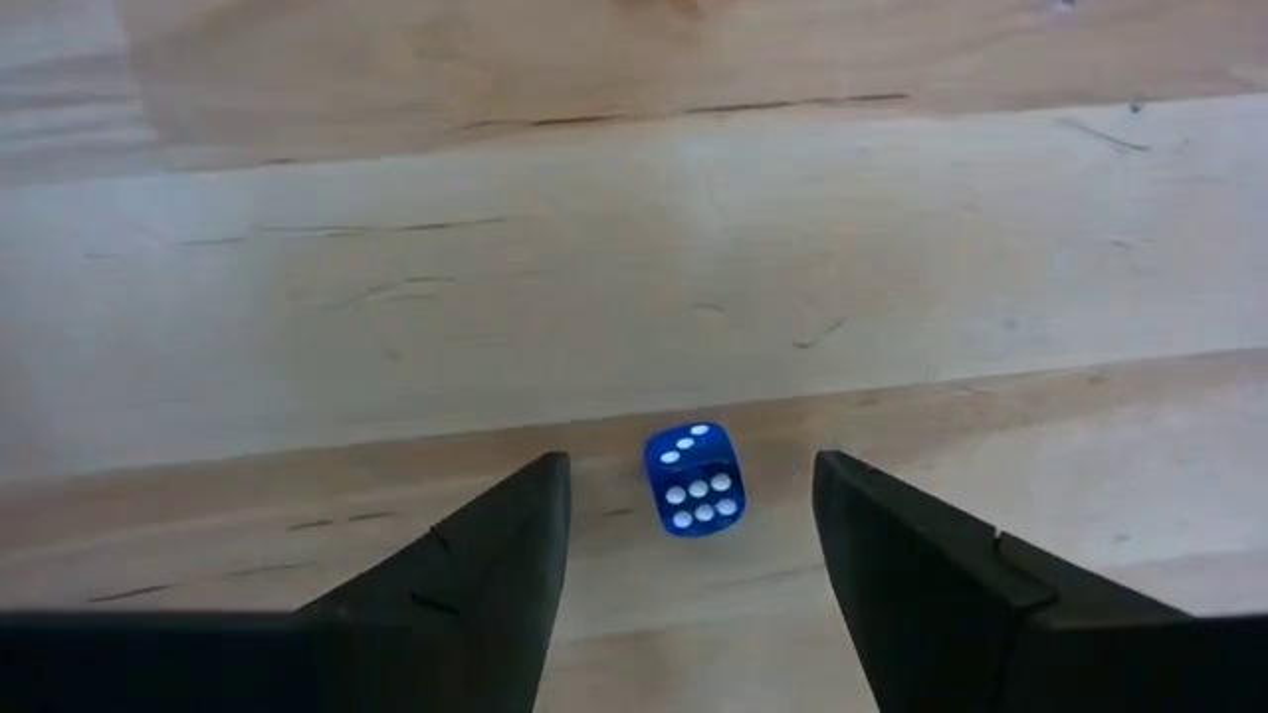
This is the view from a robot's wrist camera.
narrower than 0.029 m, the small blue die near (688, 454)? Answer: Yes.
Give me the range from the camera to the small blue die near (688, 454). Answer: Roughly 101 mm.
